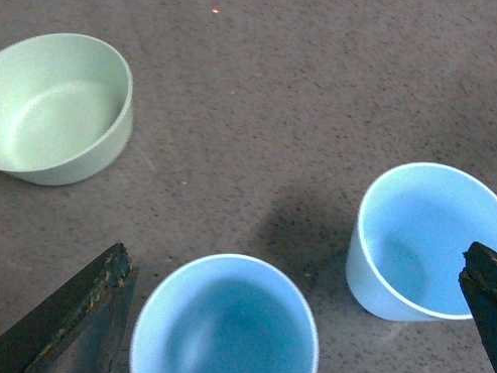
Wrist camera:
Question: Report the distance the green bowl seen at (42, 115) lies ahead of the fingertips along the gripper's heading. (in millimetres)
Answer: 210 mm.

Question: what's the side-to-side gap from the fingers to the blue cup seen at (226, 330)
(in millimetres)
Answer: 25 mm to the left.

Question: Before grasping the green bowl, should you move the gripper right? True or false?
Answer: False.

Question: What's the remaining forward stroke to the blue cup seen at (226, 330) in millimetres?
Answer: 79 mm.

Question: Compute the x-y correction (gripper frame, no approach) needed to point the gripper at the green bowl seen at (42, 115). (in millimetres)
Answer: 172 mm to the left, 53 mm down.

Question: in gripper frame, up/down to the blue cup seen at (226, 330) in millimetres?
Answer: 135 mm down.

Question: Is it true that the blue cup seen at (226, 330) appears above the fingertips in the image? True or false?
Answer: False.

